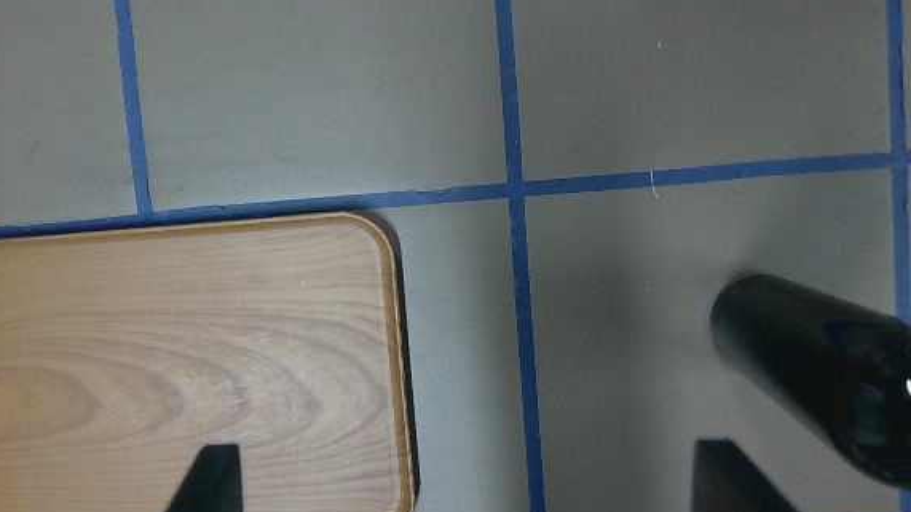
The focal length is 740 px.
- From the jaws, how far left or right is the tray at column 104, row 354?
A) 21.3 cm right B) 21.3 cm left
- B)
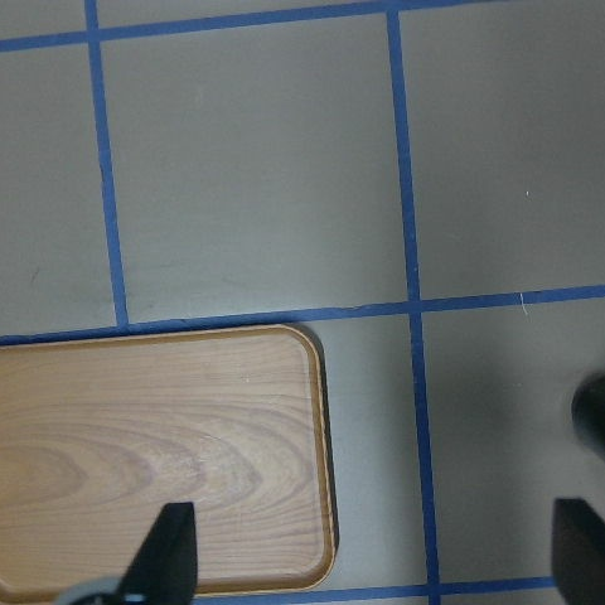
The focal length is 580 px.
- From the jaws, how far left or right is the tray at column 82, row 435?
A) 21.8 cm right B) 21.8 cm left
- B)
